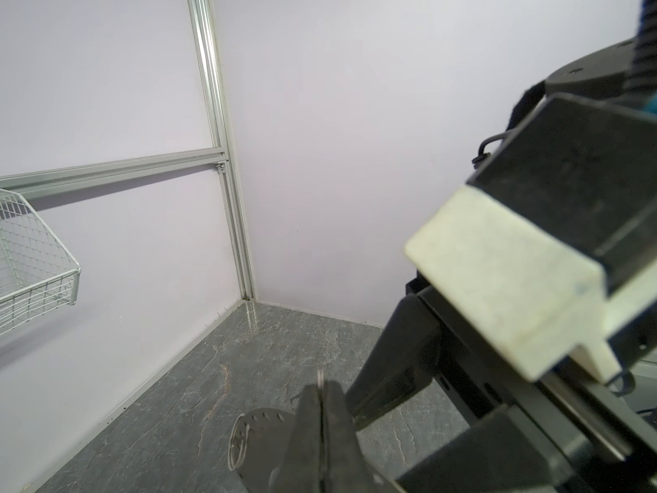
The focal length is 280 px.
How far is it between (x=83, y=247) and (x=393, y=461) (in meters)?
0.578

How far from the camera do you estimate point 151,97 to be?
0.520 meters

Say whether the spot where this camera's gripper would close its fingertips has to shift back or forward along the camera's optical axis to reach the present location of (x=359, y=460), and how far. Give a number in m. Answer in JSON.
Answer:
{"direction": "back", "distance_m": 0.030}

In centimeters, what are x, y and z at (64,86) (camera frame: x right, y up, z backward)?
(-39.5, 22.3, -39.1)

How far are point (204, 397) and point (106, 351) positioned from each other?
0.639 ft

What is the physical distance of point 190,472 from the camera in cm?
39.3

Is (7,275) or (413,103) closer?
(7,275)

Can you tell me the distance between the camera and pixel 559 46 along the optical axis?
0.449 m

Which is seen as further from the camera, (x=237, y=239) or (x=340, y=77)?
(x=237, y=239)

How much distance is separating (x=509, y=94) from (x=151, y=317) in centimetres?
78.8

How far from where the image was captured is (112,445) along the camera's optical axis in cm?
42.9

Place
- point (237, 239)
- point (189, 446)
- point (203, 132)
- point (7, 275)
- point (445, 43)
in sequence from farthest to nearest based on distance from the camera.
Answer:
point (237, 239), point (203, 132), point (445, 43), point (189, 446), point (7, 275)

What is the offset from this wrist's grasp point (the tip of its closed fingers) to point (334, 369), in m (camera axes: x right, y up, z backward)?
(0.017, -0.178, -0.461)

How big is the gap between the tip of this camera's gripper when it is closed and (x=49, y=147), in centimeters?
52.3

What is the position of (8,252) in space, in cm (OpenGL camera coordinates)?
(-41.6, -0.7, -33.9)

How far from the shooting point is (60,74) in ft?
1.265

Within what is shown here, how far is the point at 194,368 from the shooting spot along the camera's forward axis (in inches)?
22.49

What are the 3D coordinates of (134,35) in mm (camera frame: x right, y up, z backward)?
(-353, 358, -479)

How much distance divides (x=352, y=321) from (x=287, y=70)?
0.586m

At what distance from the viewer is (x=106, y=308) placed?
48.5cm

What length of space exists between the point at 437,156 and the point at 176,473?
0.659m

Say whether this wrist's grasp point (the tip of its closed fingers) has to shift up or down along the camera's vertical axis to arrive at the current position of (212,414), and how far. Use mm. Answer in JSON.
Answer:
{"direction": "down", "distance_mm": 223}

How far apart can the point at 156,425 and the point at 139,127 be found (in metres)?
0.499

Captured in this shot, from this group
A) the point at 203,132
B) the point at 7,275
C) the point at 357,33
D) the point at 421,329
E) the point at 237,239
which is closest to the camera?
the point at 421,329

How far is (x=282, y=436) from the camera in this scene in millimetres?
123

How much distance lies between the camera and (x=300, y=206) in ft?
2.272

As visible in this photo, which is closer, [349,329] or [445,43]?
[445,43]
